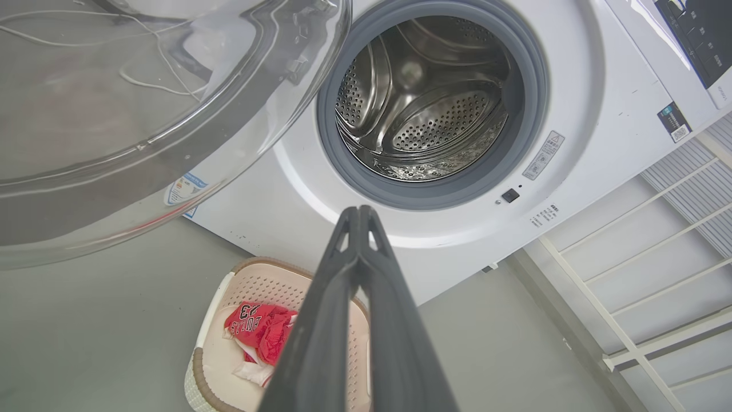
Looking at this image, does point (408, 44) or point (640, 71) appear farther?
point (408, 44)

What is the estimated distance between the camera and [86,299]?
426 mm

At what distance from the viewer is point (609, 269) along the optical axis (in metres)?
1.524

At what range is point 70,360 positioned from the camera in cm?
37.0

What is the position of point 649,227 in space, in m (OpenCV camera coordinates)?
(1.497, 0.157, 1.411)

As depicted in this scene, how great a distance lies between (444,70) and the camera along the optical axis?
28.01 inches

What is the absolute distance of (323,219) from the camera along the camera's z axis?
0.546 metres

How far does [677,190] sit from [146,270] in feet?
6.862

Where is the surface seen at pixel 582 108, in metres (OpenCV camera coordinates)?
(0.316, -0.130, 0.399)

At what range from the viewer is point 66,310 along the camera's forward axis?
1.318ft

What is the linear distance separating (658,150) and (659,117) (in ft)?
0.185

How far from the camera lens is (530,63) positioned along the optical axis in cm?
37.6

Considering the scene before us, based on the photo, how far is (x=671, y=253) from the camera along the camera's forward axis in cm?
135.3

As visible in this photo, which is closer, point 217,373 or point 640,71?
point 640,71

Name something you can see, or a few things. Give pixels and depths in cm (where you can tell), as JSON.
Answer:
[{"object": "white washing machine", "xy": [572, 102], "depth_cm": 39.8}, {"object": "white laundry basket", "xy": [211, 320], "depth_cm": 36.7}, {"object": "washing machine door", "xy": [115, 115]}, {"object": "white rack", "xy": [647, 269], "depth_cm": 145.1}]

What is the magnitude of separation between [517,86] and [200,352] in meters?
0.559

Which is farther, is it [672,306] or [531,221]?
[672,306]

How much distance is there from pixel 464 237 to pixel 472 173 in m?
0.128
